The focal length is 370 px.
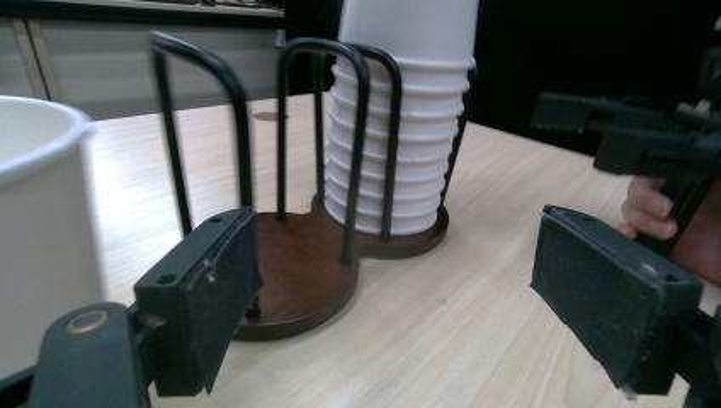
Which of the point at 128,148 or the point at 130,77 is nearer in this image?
the point at 128,148

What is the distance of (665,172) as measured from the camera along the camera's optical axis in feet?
0.631

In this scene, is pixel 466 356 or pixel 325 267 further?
pixel 325 267

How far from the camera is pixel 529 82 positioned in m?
0.685

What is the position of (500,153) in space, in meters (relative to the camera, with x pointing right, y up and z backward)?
(0.175, 0.063, -0.461)

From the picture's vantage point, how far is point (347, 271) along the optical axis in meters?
0.216

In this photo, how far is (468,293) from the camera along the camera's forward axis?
0.743ft

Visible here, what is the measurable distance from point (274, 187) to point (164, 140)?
0.161m

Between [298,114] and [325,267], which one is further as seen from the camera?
[298,114]

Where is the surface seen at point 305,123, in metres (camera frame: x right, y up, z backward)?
(-0.075, 0.109, -0.496)

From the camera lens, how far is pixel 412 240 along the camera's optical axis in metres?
0.251

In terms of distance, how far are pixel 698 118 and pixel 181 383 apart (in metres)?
0.305

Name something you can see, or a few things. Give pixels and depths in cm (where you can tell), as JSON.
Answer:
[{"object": "holder", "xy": [298, 281], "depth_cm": 20.3}, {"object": "cup", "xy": [33, 237]}]

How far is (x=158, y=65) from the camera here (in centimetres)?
15.7

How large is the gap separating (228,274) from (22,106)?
0.111 meters

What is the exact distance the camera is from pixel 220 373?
0.163 metres

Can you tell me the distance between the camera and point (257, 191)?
315 millimetres
